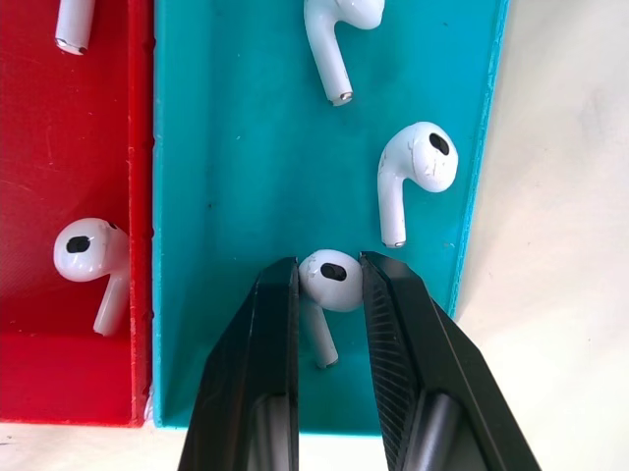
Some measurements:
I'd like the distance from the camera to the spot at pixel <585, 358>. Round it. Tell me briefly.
Estimated at 12 centimetres.
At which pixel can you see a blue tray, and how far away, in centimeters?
<236, 177>, 10 centimetres
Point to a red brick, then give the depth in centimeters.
The camera can't see the red brick from here.
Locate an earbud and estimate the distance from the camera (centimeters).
<330, 279>, 9 centimetres
